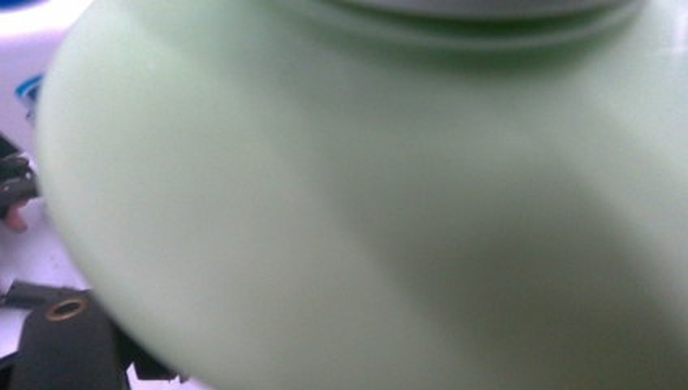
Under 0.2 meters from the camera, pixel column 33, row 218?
No
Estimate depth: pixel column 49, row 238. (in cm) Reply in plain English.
The distance between the lens and pixel column 49, row 238 is 31.5 centimeters.
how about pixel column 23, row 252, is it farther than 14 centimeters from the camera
Yes
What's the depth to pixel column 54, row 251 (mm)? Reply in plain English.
From the viewpoint of this photo, pixel column 54, row 251 is 308 millimeters away.
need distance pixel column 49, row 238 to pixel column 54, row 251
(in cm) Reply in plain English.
The distance from pixel column 49, row 238 to pixel column 54, row 251 is 1.7 centimeters.
